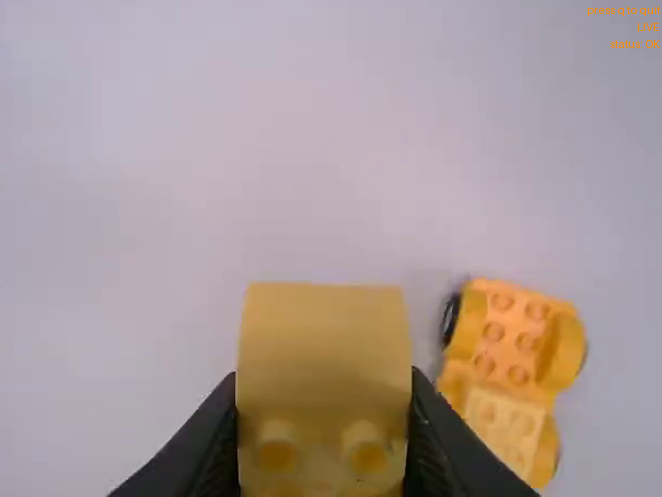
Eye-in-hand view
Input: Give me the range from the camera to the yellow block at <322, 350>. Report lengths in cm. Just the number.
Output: 7.9
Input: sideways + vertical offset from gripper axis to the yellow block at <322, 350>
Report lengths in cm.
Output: 0.0 to the left / 1.9 up
